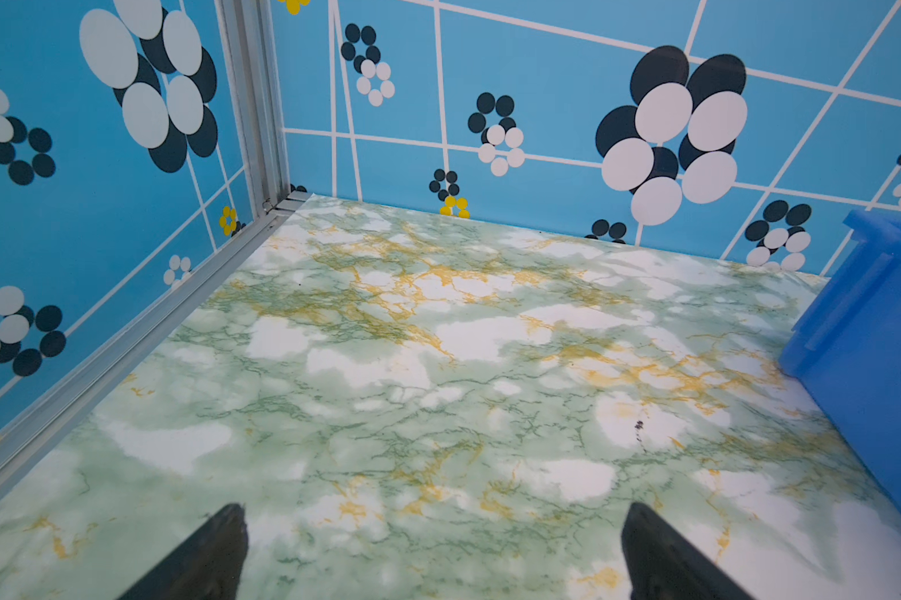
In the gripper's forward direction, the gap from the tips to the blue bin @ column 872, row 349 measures 0.135 meters.
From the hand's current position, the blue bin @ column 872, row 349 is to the right.
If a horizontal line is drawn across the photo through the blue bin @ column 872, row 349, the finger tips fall below it.
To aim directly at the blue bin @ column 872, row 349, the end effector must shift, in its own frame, down.
